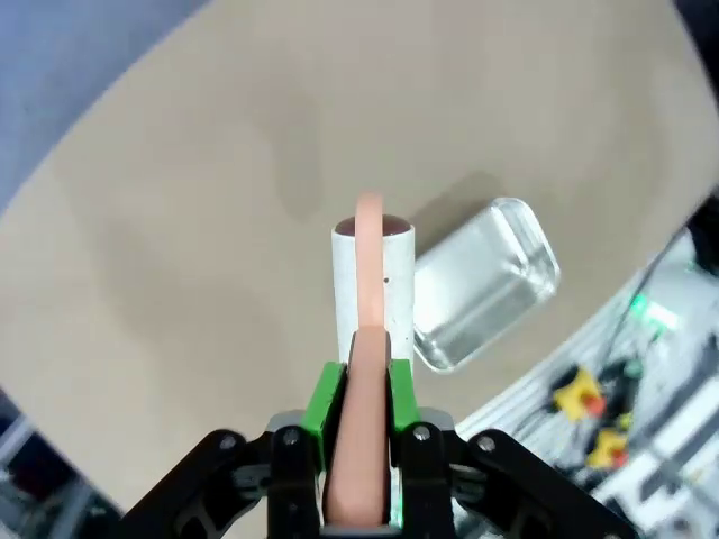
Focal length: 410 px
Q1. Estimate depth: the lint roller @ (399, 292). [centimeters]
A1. 19.7 centimeters.

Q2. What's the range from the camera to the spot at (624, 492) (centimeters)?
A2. 81.4 centimeters.

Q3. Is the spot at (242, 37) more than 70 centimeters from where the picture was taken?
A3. Nope.

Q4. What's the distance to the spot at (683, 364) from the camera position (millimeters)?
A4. 790 millimeters.

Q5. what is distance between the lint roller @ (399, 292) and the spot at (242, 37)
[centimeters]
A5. 34.0 centimeters.

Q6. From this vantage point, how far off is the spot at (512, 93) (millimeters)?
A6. 422 millimeters.

